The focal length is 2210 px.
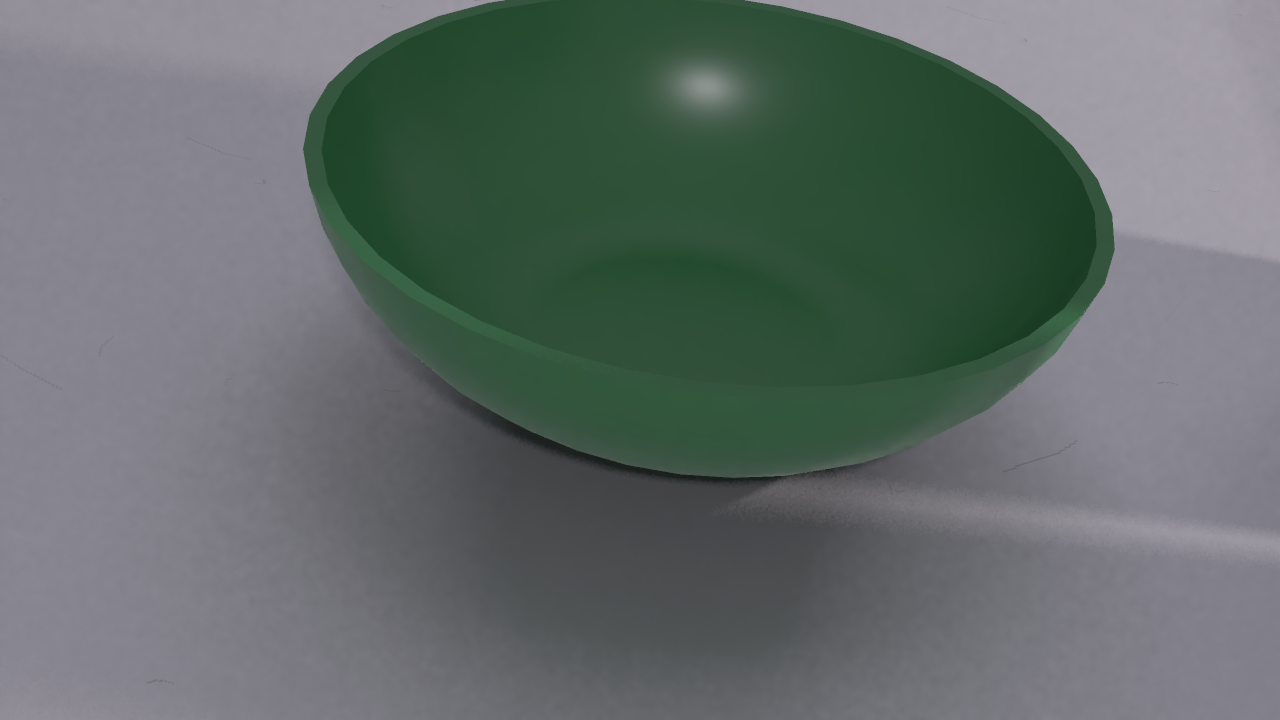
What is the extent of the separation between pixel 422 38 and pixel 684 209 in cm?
6.1

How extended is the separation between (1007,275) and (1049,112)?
111 mm

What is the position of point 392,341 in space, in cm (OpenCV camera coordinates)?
(-4.4, -0.3, 38.9)

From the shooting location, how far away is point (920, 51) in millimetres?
420

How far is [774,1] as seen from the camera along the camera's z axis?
52.6 cm

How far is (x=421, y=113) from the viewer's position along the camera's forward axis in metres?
0.40

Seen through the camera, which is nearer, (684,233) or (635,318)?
(635,318)

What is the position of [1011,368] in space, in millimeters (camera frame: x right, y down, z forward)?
(57, 1, 336)

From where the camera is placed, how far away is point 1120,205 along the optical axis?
460mm

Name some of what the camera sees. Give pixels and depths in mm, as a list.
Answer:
- bowl [704, 227]: 424 mm

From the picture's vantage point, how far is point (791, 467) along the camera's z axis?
33.9 cm

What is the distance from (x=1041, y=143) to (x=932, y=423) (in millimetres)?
82

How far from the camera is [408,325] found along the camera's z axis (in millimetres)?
336

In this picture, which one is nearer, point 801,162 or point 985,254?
point 985,254

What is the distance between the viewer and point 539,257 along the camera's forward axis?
40.9cm

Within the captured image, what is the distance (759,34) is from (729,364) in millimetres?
77

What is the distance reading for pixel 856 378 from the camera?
38.8 centimetres
